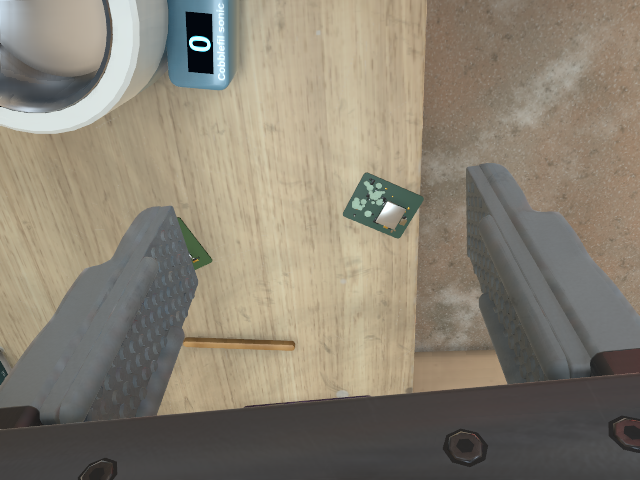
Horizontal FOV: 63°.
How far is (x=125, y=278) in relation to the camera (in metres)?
0.120

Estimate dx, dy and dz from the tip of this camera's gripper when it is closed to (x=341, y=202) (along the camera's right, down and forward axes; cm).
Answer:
(1.9, -3.1, 32.4)

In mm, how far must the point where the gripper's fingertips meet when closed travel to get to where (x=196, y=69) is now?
264

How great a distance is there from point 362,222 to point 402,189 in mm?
48

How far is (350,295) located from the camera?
20.93 inches

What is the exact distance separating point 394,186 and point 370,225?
1.75 inches

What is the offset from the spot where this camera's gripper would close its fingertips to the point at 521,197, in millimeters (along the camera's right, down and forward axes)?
(47, -7, -30)

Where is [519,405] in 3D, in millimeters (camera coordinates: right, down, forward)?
(24, 20, 62)

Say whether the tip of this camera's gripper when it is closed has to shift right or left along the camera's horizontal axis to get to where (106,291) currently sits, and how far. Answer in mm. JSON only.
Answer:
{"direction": "left", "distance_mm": 47}

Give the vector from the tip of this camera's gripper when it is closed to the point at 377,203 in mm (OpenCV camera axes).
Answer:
(51, -29, 321)

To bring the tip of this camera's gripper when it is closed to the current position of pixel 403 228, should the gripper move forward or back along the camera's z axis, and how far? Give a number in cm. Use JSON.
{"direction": "forward", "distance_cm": 33.5}

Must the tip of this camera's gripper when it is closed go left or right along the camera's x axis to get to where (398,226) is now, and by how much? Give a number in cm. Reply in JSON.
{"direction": "right", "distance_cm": 7.2}

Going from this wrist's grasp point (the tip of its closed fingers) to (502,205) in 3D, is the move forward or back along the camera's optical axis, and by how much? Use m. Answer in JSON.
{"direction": "back", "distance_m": 0.032}

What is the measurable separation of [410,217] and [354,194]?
0.187 feet

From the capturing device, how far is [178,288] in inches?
5.71

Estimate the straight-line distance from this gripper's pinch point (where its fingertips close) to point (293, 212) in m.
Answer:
0.333

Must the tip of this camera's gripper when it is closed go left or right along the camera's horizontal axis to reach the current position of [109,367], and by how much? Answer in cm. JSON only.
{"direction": "left", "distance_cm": 4.1}

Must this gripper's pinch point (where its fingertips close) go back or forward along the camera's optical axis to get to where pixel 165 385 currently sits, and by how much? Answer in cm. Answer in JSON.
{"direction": "back", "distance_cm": 2.9}

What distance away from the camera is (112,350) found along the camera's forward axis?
10.2 cm

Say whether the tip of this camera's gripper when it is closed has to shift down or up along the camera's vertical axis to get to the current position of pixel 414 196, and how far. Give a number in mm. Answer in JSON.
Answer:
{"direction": "up", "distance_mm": 36}
